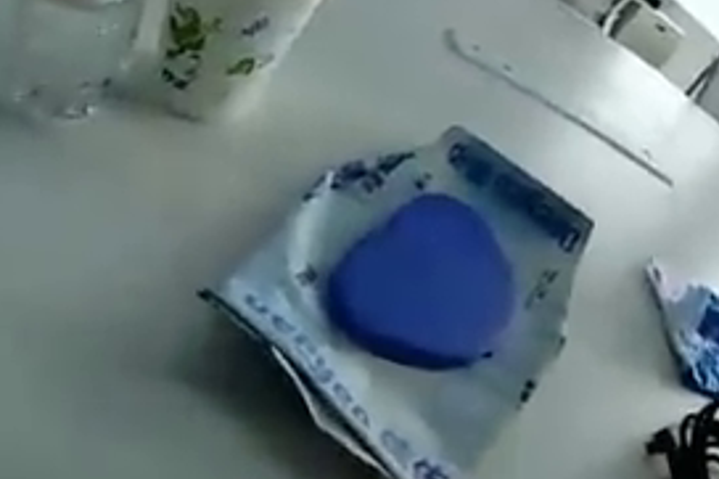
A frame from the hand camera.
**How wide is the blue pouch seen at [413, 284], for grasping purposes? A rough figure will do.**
Somewhere near 7 cm.

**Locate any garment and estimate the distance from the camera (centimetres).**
I can't see the garment here.

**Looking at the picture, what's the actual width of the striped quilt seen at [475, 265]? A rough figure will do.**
I can't find the striped quilt in this picture.

